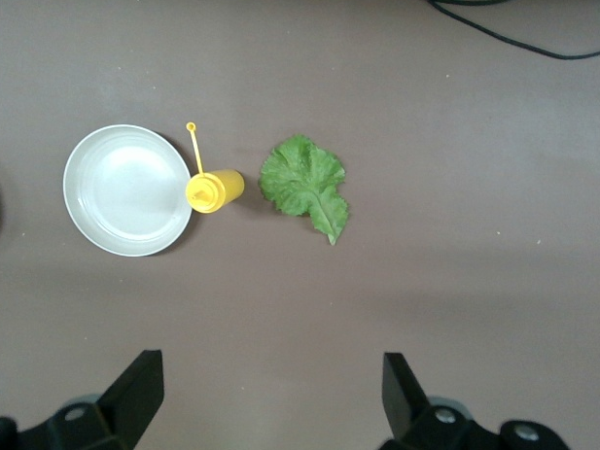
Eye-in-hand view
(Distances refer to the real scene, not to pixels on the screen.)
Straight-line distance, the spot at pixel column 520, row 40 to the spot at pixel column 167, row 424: 83.3 centimetres.
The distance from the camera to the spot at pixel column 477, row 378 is 62.1 centimetres.
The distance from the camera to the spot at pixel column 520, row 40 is 53.2 centimetres.
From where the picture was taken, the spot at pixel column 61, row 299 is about 62.3 centimetres away.
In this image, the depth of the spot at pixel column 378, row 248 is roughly 59.1 centimetres.
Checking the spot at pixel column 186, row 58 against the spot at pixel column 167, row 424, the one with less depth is the spot at pixel column 186, row 58.
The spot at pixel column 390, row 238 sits 58.7 centimetres from the camera.
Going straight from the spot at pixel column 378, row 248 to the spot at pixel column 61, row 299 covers 52.9 centimetres.
